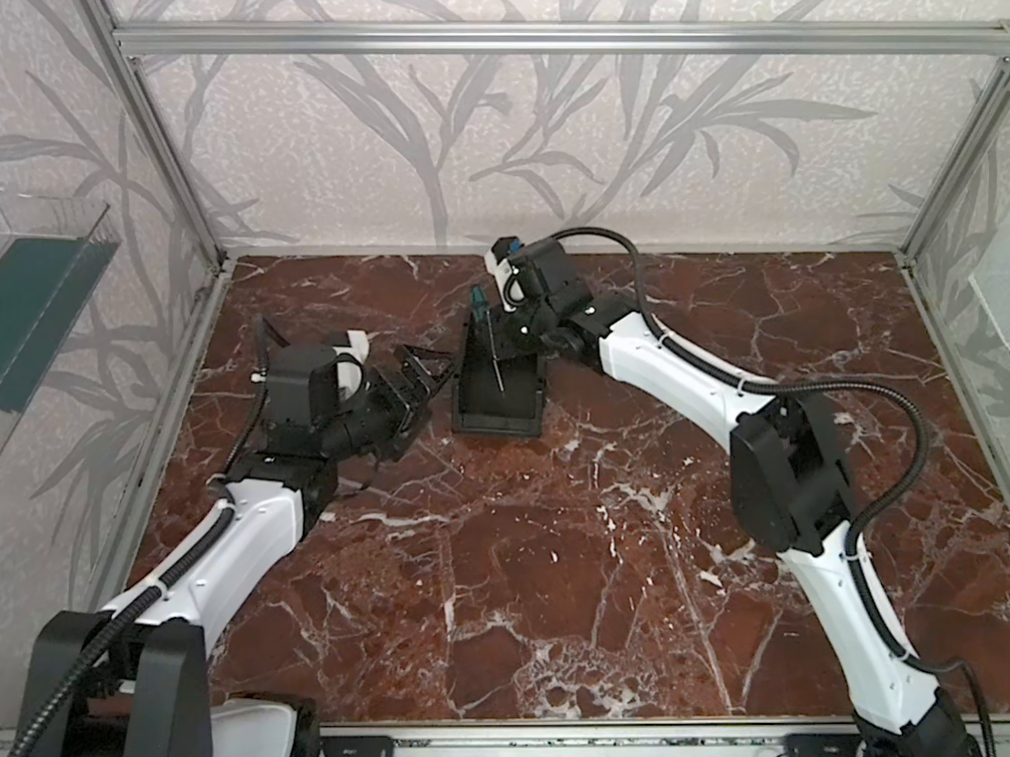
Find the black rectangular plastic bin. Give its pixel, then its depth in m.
(521, 421), 0.980 m
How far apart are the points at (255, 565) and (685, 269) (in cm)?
85.9
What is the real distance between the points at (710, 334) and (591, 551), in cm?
40.0
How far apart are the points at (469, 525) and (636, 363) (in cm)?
36.4
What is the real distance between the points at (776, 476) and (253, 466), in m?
0.444
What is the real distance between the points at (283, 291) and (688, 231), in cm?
68.1
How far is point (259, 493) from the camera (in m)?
0.597
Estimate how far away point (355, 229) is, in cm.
124.7
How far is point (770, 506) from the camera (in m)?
0.599
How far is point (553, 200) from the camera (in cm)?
120.7
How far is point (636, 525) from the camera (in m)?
0.930
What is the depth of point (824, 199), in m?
1.211
